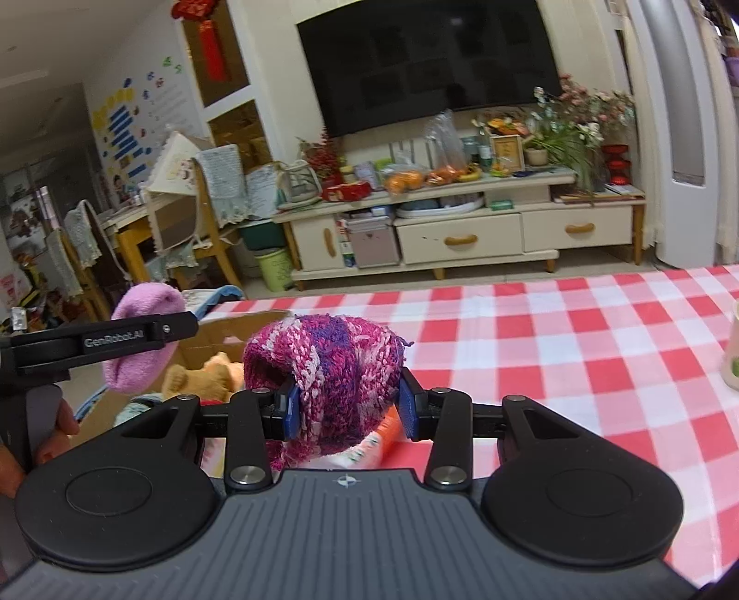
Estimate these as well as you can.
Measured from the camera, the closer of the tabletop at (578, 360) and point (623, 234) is the tabletop at (578, 360).
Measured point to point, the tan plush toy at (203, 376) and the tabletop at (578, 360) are forty-two centimetres apart.
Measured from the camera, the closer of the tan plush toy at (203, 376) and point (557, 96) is the tan plush toy at (203, 376).
